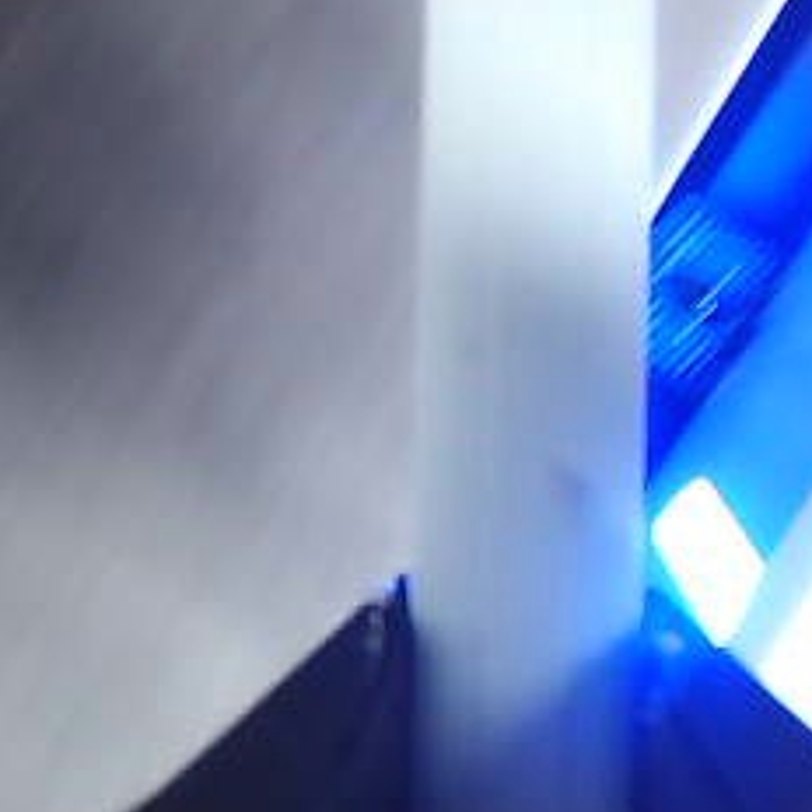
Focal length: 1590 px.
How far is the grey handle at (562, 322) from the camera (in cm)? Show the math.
True size ≈ 1.6 cm
Edges: (422, 317), (642, 325)
Size in the image = √((642 − 422)² + (325 − 317)²) = 220 px
Depth = focal length × true size / size in the image = 1590 × 1.6 / 220 = 11.6 cm
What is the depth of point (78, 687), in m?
0.217
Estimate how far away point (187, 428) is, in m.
0.215
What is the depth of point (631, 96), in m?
0.113
